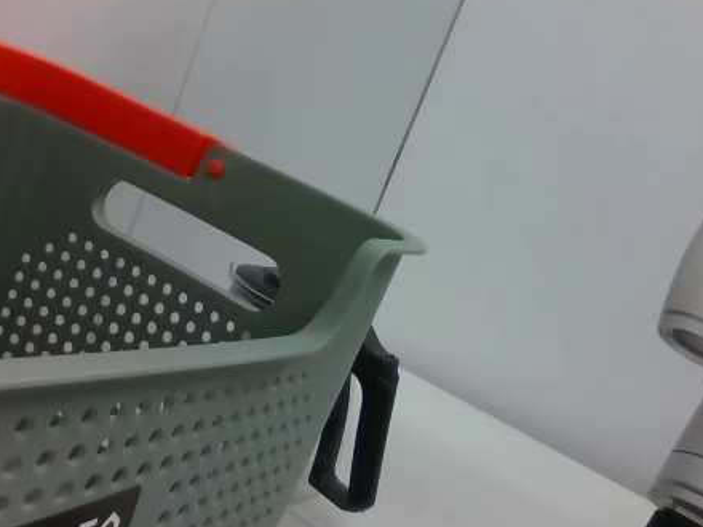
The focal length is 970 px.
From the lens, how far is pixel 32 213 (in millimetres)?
481

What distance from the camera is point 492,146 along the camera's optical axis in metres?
0.918

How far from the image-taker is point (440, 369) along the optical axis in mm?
953

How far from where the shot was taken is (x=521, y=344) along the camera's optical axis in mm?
922

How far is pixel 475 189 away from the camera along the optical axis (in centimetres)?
92.8

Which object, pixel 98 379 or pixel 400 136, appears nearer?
pixel 98 379

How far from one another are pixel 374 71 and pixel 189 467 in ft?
1.968

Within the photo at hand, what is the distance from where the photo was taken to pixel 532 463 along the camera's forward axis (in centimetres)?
82.7

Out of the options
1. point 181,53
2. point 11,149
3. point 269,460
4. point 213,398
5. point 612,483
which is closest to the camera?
point 213,398

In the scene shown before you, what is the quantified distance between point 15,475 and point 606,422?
2.453 ft

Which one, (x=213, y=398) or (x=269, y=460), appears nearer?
(x=213, y=398)

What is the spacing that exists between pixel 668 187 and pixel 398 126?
0.251 m

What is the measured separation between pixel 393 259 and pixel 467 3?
2.053 feet

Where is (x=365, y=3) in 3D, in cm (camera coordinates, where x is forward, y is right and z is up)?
(78.7, 1.1, 20.9)

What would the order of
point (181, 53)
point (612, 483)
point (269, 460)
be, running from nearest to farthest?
point (269, 460), point (181, 53), point (612, 483)

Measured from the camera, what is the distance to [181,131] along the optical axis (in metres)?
0.451

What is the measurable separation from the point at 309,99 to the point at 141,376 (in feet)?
1.815

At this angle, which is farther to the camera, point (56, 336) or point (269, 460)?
point (56, 336)

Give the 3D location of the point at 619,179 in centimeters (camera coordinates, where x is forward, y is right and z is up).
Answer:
(88.1, 24.0, 7.5)

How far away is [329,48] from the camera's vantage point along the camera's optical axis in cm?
76.7

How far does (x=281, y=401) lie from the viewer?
331 mm

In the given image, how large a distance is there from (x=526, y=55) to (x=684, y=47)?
0.136 m

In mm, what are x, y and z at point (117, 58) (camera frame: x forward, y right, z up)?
(566, -136, 119)
